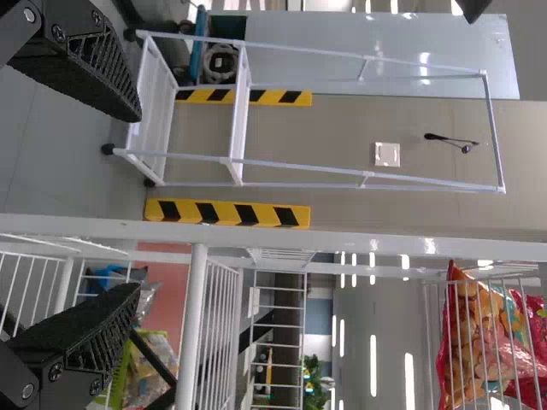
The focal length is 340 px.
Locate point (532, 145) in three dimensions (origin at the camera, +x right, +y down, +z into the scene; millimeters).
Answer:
(1265, -273, 1616)

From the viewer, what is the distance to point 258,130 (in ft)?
5.740

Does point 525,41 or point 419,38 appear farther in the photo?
point 525,41

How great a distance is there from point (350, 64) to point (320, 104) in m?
0.287

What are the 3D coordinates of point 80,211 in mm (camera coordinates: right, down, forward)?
(-708, 36, 1229)

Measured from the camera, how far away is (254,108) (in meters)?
1.783

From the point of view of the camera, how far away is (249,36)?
191.8 centimetres

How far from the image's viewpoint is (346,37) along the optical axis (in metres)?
1.891

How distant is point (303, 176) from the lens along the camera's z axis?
5.378ft

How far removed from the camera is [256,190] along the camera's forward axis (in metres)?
1.645

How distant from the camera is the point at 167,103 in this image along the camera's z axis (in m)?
1.693

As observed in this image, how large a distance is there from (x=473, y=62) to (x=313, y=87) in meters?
0.894

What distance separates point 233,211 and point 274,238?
1324 mm

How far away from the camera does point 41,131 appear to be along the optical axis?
1.060 meters

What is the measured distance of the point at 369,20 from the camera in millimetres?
1910

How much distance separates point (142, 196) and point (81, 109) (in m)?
0.531

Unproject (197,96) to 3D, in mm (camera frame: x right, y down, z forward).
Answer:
(-401, -562, 1794)

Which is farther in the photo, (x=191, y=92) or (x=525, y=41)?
(x=525, y=41)

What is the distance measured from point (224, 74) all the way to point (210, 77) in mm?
75

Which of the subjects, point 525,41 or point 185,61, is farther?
point 525,41

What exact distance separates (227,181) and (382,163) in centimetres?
76.7
